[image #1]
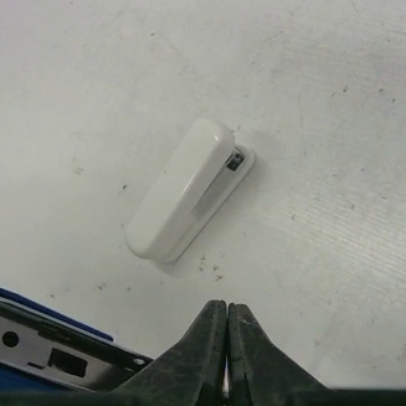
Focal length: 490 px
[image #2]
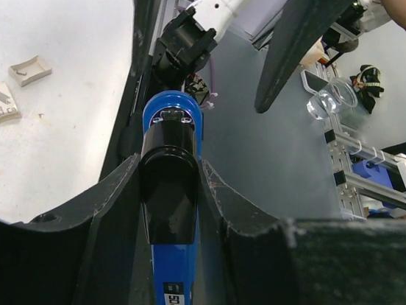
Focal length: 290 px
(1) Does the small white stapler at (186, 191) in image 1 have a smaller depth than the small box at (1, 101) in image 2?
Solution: Yes.
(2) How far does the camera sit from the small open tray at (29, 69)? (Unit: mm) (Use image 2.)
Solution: 442 millimeters.
